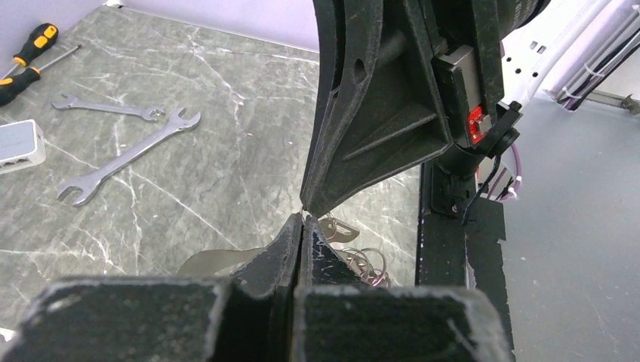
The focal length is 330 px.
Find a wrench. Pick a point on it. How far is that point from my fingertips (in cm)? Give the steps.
Where the fingertips would meet: at (305, 221), depth ~ 14.9 cm
Wrench: at (85, 182), depth ~ 43.2 cm
Ahead = object depth - fingertip depth = 43.2 - 14.9 = 28.3 cm
Right of the fingertips ~ -30.7 cm
Down from the fingertips ~ -1.8 cm
Straight-line distance = sqrt(ahead**2 + right**2 + down**2) = sqrt(28.3**2 + (-30.7)**2 + (-1.8)**2) = 41.8 cm
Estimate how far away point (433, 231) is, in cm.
45.7
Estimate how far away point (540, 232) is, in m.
0.475
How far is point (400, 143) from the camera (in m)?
0.167
